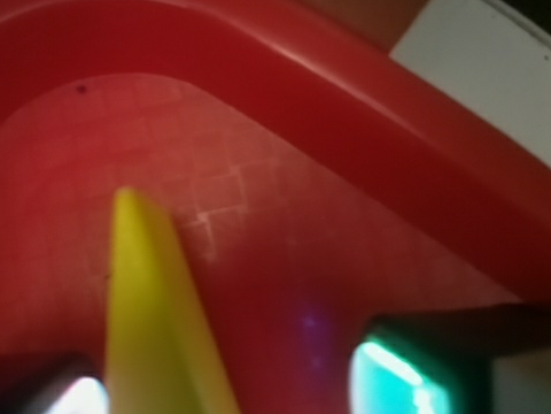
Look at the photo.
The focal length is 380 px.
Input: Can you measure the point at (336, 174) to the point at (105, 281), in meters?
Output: 0.052m
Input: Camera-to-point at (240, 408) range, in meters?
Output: 0.071m
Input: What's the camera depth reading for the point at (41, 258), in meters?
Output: 0.070m
